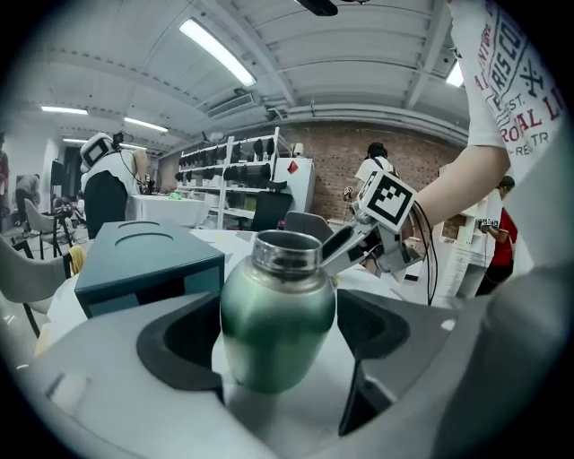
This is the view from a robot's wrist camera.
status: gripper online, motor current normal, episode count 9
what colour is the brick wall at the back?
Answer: The brick wall is reddish-brown.
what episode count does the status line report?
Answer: The status line reports an episode count of 9.
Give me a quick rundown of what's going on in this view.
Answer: It's a wrist-style fisheye view of a large indoor workspace, with a metallic container between the gripper jaws over a white table. A person stands close on the right with an arm reaching in, next to a device carrying a black-and-white square marker. Other people, chairs, tables and a shelving unit are in the background under strip lights.
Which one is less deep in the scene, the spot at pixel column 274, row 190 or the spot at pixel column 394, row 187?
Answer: spot at pixel column 394, row 187
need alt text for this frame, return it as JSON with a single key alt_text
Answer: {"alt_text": "Fisheye view from a gripper of a shiny container on a white table, with a person's arm and a marker-tagged device to the right and a busy workshop behind."}
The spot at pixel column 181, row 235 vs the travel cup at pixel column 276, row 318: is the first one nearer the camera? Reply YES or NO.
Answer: NO
